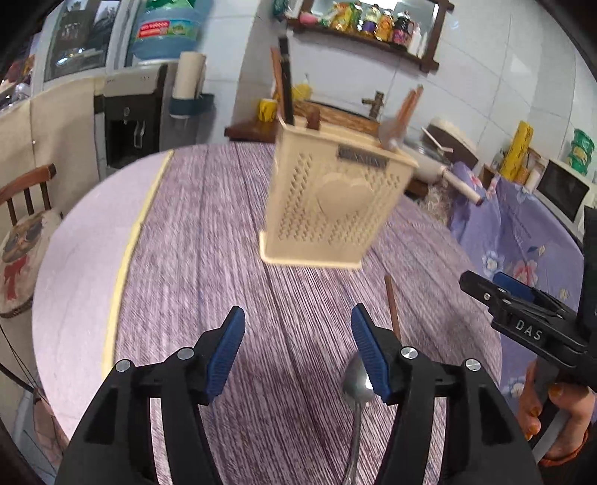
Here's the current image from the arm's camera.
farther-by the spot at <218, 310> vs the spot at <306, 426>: 2.4 in
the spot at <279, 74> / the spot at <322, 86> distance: 41.3 in
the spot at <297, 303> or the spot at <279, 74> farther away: the spot at <297, 303>
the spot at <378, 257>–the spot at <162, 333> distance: 11.5 in
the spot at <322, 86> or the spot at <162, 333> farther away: the spot at <322, 86>
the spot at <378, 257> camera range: 12.7 in
